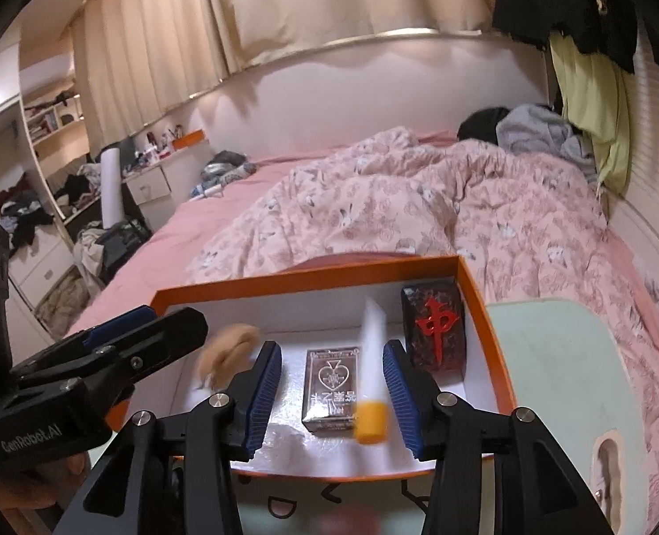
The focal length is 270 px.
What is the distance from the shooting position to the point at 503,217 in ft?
1.882

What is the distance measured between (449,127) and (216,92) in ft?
4.048

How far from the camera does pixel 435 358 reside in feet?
0.507

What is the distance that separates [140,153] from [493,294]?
7.147 feet

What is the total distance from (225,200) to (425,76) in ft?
3.503

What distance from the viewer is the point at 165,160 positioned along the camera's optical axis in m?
1.145

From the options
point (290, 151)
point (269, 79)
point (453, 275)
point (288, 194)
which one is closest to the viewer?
point (453, 275)

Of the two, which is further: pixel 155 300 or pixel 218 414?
pixel 155 300

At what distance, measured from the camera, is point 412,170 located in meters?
0.784

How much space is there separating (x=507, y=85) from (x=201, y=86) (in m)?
1.497

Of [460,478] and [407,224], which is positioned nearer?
[460,478]

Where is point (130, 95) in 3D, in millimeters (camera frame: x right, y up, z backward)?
(-1320, 1166, -1170)

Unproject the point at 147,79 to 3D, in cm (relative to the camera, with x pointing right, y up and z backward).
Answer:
(-110.8, 116.6, -107.9)

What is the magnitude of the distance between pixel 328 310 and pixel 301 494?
0.133 m

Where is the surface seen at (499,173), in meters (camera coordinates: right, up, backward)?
(0.508, 0.286, -0.667)

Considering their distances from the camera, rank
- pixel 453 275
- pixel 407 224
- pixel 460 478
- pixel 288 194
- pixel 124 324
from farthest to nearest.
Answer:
pixel 288 194, pixel 407 224, pixel 453 275, pixel 124 324, pixel 460 478

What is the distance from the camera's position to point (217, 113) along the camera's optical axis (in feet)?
4.193

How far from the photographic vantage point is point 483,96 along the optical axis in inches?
34.94

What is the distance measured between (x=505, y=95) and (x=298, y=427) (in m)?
1.370

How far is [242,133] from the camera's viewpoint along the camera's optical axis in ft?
4.385

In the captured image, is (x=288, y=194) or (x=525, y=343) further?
(x=288, y=194)

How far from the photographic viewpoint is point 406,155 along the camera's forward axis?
804 millimetres

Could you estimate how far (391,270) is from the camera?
0.173 metres
